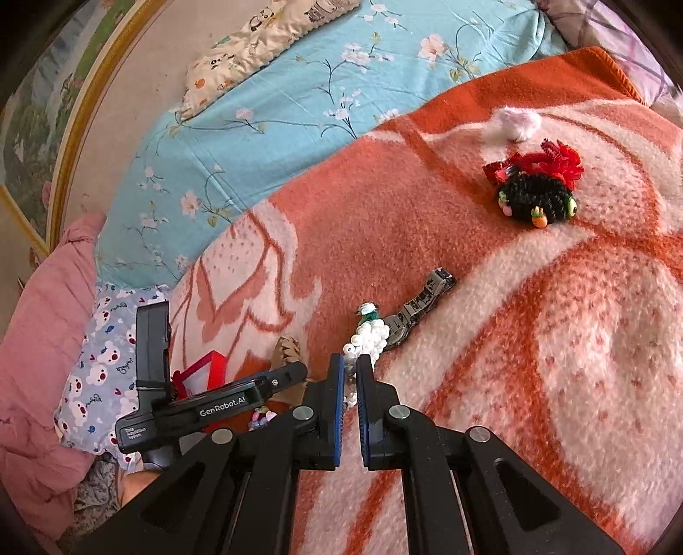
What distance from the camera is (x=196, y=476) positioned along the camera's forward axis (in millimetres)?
52

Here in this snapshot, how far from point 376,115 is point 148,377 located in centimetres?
48.9

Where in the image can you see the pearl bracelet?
(366, 337)

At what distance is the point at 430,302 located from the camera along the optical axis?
20.4 centimetres

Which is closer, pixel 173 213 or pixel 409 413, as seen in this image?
pixel 409 413

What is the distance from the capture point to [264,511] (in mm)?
41

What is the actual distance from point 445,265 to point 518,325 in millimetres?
87

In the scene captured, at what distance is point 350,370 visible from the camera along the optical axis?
0.417ft

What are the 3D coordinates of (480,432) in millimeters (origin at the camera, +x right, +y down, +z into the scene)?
(41, 43, 65)

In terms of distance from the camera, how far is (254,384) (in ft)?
0.56

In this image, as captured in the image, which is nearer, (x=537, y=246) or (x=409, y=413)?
(x=409, y=413)

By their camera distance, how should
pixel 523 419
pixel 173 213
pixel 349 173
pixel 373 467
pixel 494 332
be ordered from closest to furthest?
pixel 373 467 < pixel 523 419 < pixel 494 332 < pixel 349 173 < pixel 173 213

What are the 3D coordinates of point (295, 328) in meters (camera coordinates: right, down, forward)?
(-0.067, 0.045, 0.340)

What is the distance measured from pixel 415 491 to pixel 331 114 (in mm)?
503

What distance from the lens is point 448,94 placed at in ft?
1.05

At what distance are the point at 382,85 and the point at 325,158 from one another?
0.18 metres

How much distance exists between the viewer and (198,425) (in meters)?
0.14

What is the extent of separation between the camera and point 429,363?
0.579 ft
